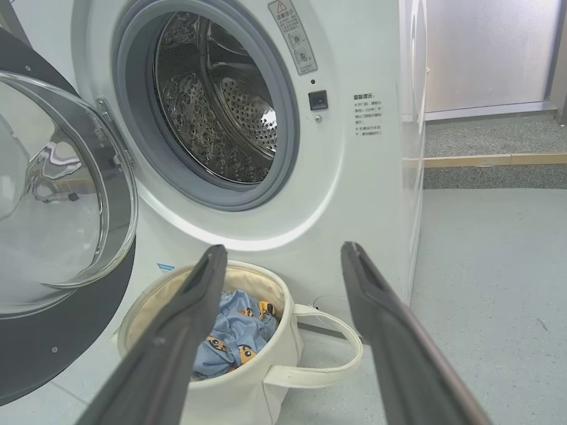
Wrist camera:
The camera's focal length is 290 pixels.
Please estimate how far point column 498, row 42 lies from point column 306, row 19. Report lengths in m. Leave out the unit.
1.022

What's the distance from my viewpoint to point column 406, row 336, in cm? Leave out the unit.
6.8

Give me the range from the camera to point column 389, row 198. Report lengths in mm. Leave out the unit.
362

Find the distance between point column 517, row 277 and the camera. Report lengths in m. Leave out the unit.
0.622

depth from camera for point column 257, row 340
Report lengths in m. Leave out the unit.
0.405

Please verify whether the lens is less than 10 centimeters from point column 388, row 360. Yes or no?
yes

